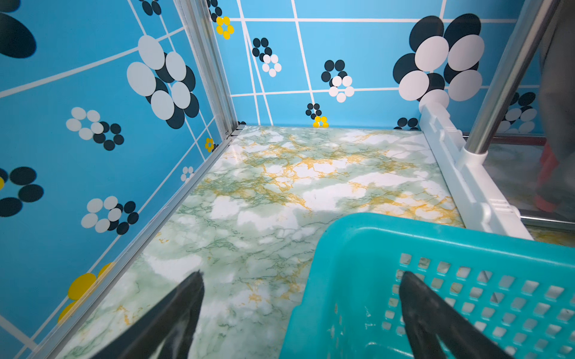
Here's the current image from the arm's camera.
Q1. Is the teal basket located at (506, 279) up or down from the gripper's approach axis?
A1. down

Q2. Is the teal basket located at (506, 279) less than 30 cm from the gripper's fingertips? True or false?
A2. true

